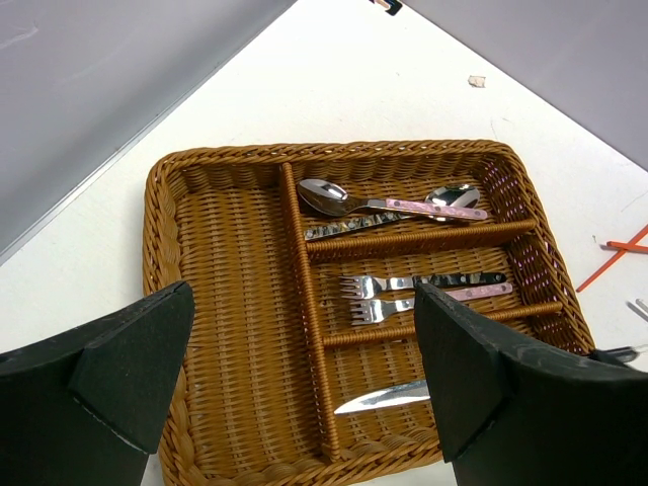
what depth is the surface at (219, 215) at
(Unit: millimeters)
399 mm
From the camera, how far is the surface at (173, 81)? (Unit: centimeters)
45.5 cm
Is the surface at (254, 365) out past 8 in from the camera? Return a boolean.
True
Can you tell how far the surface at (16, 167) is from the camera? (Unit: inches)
13.7 in
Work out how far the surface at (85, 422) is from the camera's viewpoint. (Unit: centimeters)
8.2 cm
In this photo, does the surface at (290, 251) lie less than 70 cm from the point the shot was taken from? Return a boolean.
True
